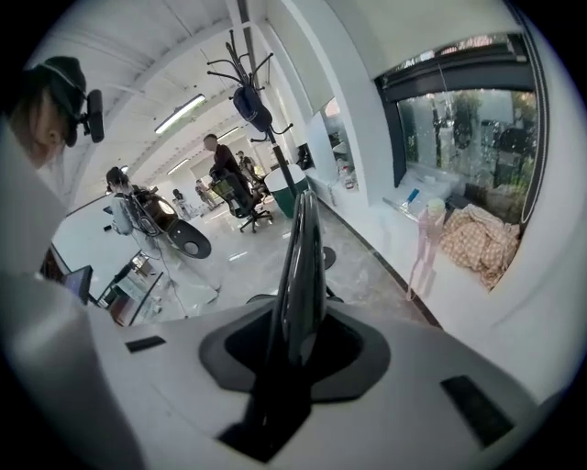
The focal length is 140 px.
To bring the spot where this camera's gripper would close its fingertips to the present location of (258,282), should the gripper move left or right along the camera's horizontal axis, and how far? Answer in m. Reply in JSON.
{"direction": "left", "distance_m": 0.375}

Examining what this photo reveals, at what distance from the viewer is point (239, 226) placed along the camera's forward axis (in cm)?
274.2

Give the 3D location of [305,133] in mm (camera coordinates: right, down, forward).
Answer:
(100, -1101, 1380)

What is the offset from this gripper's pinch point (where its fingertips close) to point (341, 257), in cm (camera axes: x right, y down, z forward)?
(39.3, 17.5, 105.2)

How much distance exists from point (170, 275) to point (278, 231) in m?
1.40

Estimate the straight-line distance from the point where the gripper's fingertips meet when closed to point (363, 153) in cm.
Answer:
83.6

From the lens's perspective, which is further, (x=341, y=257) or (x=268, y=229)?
(x=268, y=229)

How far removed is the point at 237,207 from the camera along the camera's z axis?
2057 mm

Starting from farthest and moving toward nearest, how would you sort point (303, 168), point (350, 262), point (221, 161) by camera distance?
point (303, 168)
point (221, 161)
point (350, 262)

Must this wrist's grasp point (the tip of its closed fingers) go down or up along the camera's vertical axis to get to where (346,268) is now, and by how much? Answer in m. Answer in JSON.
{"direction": "down", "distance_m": 0.244}

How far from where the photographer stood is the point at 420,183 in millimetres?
629

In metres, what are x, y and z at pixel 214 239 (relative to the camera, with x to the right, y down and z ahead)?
(-1.833, 0.176, 2.811)

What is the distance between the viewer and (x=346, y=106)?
548 mm

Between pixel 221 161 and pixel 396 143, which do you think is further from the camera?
pixel 221 161

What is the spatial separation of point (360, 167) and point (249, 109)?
696 mm

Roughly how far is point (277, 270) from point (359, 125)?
1308mm

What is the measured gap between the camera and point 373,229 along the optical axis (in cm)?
90.4

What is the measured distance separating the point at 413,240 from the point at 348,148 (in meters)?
1.30

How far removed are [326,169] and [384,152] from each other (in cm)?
95.1

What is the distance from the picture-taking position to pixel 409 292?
2.138 ft

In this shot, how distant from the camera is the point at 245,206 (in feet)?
6.79

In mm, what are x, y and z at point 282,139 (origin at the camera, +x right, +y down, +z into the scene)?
(-351, -2146, 2921)

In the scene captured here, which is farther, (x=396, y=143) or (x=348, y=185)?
(x=348, y=185)

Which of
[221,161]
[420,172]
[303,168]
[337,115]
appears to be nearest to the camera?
[420,172]

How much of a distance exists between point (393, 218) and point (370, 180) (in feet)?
0.86

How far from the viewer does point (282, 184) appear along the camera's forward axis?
6.579 ft

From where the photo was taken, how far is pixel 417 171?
2.190ft
